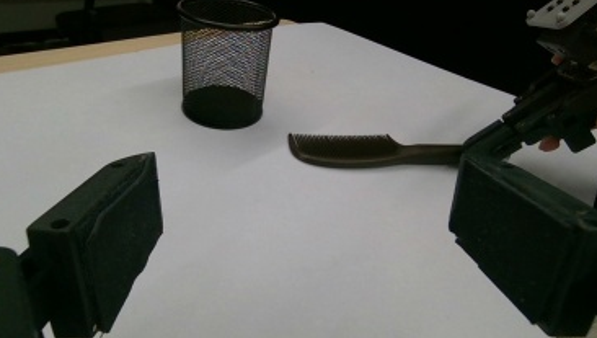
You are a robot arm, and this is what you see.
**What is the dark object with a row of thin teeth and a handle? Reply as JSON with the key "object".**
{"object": "comb"}

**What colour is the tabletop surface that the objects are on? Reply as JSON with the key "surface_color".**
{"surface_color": "white"}

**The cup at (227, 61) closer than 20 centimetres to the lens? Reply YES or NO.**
NO.

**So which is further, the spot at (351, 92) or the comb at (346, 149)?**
The spot at (351, 92).

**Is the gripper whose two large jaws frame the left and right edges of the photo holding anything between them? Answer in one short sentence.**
No, the gripper in the foreground is open and isn't holding anything.

